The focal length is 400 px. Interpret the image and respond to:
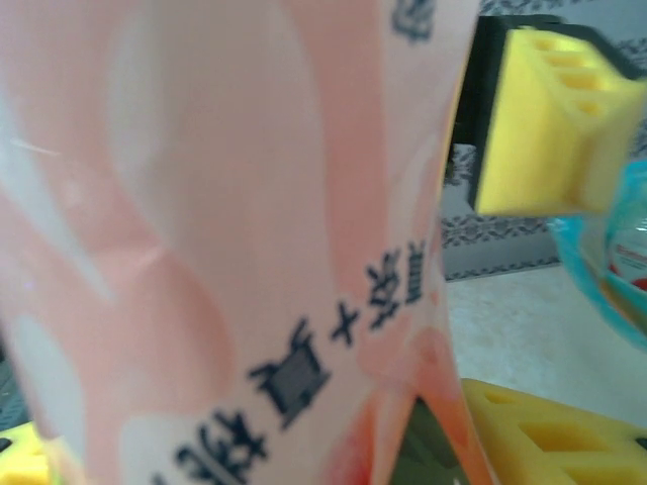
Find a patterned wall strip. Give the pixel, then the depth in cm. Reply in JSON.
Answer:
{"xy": [486, 244], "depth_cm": 80.9}

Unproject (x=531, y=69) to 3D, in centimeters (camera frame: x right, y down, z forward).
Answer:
(5.4, -4.6, 10.2)

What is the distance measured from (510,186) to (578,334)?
61.6cm

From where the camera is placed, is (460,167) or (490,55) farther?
(460,167)

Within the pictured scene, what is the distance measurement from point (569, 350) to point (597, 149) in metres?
0.614

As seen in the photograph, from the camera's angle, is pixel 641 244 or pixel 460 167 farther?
pixel 460 167

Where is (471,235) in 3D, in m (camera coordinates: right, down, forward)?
(0.297, -0.022, 0.798)

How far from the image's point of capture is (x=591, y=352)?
22.56 inches

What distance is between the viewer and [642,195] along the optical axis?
369 millimetres

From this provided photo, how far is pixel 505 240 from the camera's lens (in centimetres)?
80.7

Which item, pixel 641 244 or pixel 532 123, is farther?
pixel 641 244

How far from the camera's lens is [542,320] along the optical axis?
64.3 centimetres

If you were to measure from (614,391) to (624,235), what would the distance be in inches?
10.46

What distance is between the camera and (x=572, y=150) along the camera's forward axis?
0.079 meters

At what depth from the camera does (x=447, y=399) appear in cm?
6.7

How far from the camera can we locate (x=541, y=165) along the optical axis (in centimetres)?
9.3

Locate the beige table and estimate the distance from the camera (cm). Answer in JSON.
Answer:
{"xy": [505, 324], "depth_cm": 64.8}

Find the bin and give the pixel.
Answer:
(601, 277)

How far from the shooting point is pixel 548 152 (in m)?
0.089

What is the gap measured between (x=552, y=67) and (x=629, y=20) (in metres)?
0.721
